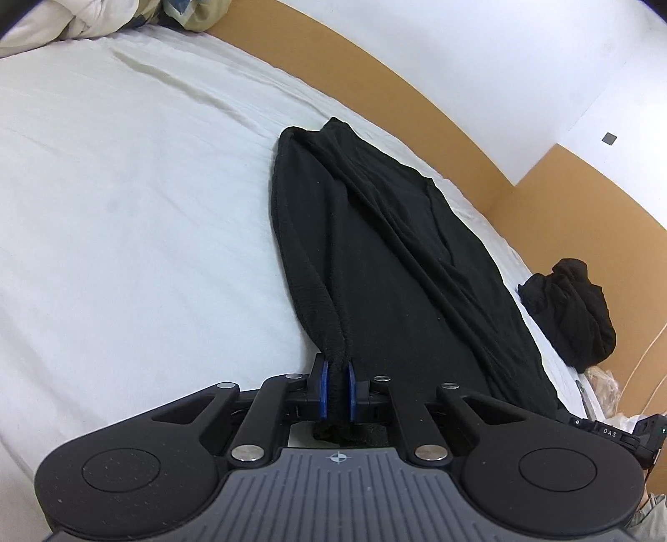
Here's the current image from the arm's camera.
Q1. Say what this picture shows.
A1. A black gripper is at a piece of dark fabric spread on a white sheet, with another dark cloth bundle near a white and tan wall.

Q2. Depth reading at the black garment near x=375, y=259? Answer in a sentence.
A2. Along the camera's viewing axis, the black garment near x=375, y=259 is 29.4 centimetres out.

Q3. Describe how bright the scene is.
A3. Brightly and evenly lit

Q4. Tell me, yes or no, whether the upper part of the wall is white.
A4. Yes, it is white.

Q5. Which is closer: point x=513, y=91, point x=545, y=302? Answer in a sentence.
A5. Of point x=545, y=302 and point x=513, y=91, the one nearer the lens is point x=545, y=302.

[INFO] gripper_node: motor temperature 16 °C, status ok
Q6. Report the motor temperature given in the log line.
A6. The motor temperature is 16 °C.

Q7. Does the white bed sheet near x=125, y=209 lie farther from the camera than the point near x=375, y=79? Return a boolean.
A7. False

